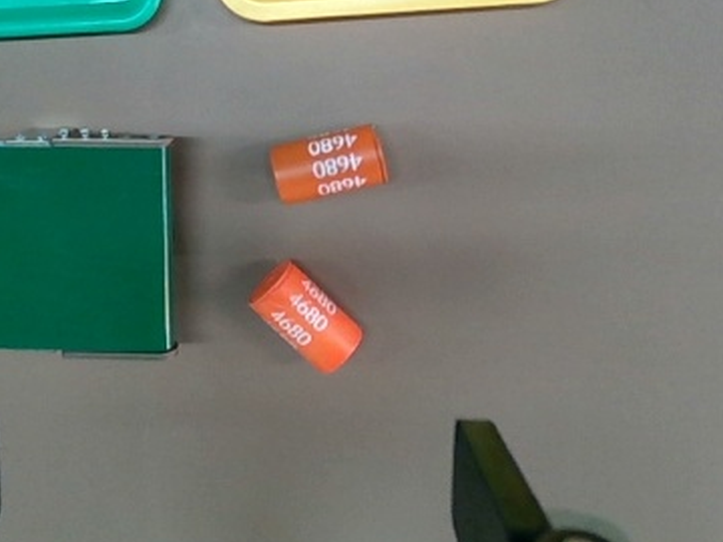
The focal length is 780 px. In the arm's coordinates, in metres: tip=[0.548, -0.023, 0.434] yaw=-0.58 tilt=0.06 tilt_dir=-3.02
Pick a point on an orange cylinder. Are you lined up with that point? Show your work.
Orange cylinder: at (290, 302)
Where the gripper would land: (289, 150)
Error right in the image ≈ -0.001 m
Error up in the image ≈ -0.114 m
Image right, in the arm's axes = (cos(yaw), sin(yaw)) = (cos(-0.58), sin(-0.58)) = (0.836, -0.548)
Image up, in the arm's axes = (-sin(yaw), cos(yaw)) = (0.548, 0.836)
Move = error right × image right + error up × image up = -0.001 × (0.836, -0.548) + (-0.114) × (0.548, 0.836) = (-0.063, -0.095) m
Goal = tip + move = (0.548, -0.023) + (-0.063, -0.095) = (0.485, -0.118) m
Length of the move = √((-0.063)² + (-0.095)²) = 0.114 m
Lined up (within 0.02 m)? 0.114 ≥ 0.02, so no
